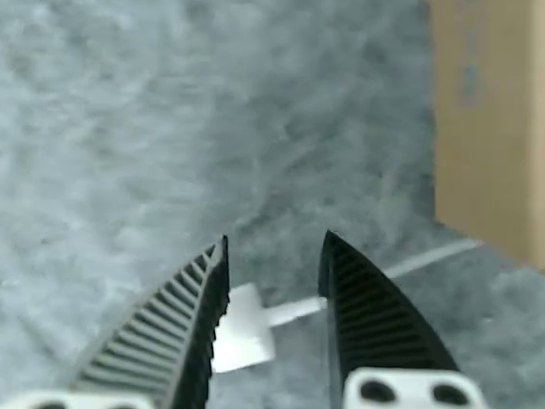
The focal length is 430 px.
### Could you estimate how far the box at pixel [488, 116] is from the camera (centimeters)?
Roughly 9.0 centimetres

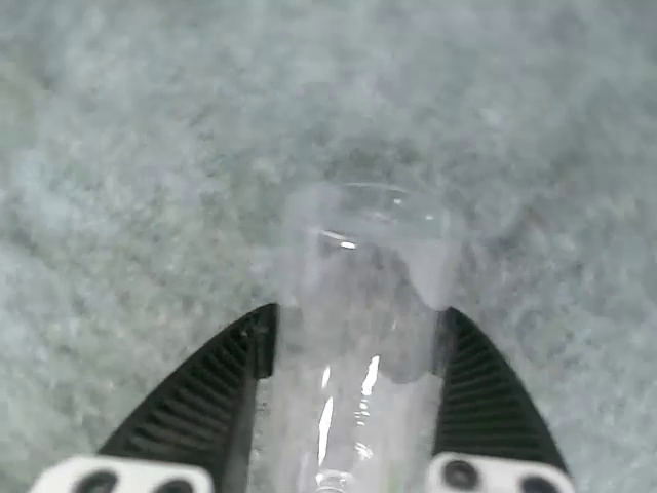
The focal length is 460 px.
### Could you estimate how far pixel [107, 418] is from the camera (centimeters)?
Roughly 16.4 centimetres

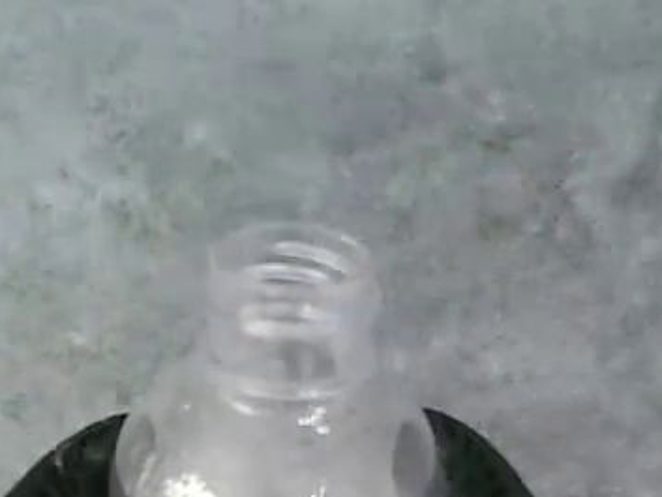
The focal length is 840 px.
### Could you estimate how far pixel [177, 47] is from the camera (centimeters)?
Roughly 13.3 centimetres

